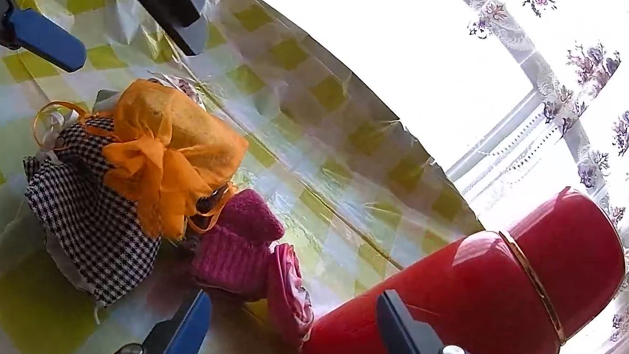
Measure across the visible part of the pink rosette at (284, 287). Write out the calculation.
Physical size ≈ 7.4 cm
Edge pixels: (275, 244), (299, 348)
Size in pixels = √((299 − 275)² + (348 − 244)²) = 107 px
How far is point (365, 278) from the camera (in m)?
0.364
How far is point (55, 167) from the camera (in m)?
0.113
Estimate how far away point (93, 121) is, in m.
0.125
